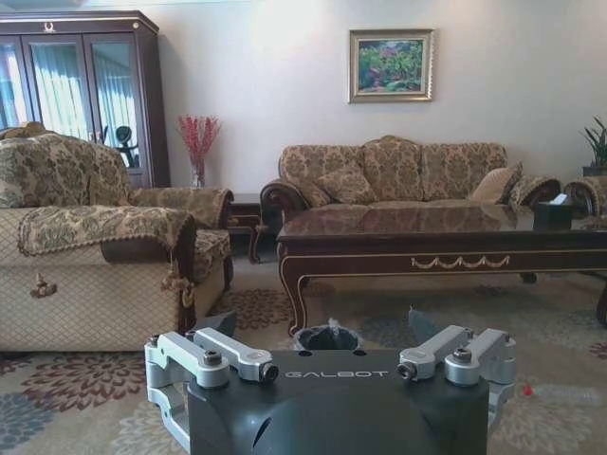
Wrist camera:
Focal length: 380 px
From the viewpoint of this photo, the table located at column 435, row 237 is 1.67 meters away.
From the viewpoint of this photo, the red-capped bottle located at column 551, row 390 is 1.31 meters away.
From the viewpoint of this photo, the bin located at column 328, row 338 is 1.32 meters away.
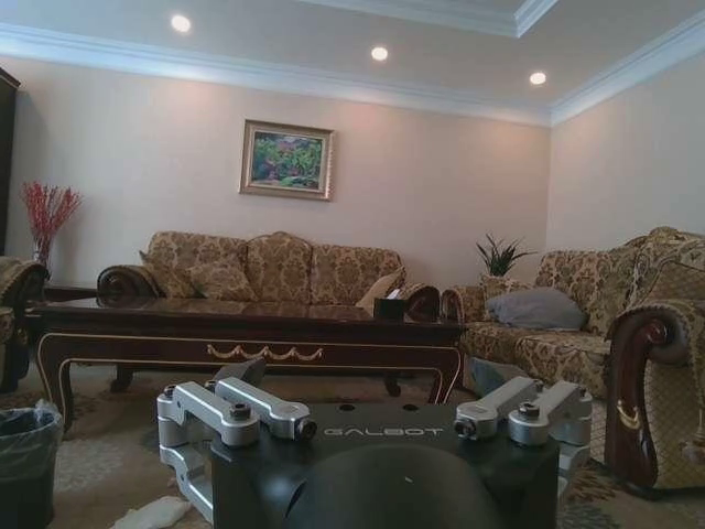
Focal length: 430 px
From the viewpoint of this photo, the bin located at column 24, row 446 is 1.02 meters away.
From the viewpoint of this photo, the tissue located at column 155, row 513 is 1.16 meters away.
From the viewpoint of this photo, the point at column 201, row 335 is 1.66 meters away.
